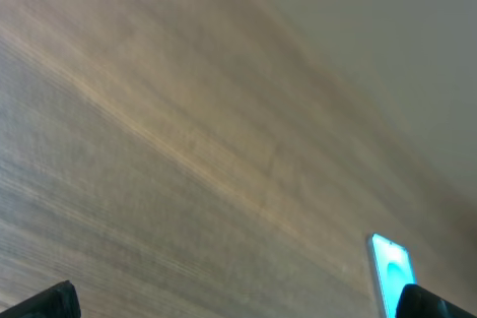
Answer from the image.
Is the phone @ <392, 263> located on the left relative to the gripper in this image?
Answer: no
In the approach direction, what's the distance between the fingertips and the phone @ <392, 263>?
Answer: 20.8cm
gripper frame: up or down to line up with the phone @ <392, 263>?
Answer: down
